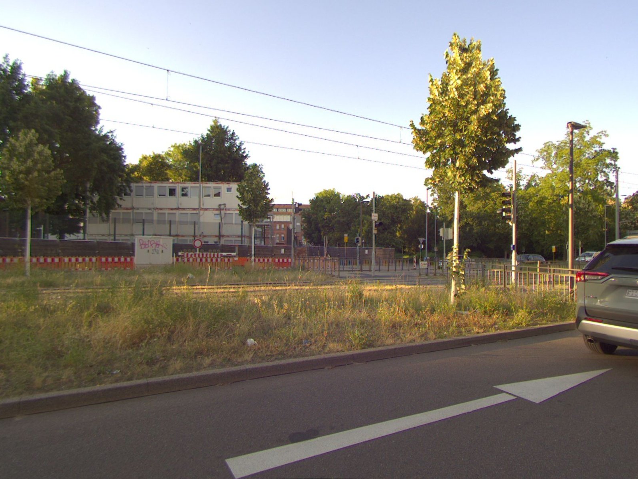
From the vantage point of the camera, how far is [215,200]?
43.0m

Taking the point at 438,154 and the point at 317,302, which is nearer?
the point at 317,302

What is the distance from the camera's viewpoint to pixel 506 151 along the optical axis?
880cm

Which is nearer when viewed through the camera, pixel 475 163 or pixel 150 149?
pixel 475 163

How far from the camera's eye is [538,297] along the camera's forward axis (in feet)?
28.2

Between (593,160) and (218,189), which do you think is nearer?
(218,189)

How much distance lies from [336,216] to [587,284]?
62.8 m

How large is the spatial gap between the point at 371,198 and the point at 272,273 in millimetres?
53977

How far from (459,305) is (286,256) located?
26.5 m

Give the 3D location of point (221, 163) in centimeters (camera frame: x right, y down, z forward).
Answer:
(-1288, -952, 5169)

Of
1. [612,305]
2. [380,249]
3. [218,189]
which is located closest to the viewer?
[612,305]

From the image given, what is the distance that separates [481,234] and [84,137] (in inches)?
2212

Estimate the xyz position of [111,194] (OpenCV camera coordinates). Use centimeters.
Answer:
(-1958, -407, 3709)

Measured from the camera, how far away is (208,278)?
1682cm

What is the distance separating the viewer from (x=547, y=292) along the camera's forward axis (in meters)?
8.47

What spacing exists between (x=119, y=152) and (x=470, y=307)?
37401mm

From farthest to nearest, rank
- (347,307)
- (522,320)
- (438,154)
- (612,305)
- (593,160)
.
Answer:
1. (593,160)
2. (438,154)
3. (347,307)
4. (522,320)
5. (612,305)

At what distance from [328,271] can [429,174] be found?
11.4 meters

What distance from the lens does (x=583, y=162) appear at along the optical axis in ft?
197

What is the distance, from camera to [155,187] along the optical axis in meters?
43.0

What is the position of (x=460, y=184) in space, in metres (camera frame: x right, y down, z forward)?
(3.41, -1.27, 9.48)

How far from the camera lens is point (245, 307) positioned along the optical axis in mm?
7892

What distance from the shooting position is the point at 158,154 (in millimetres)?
65200
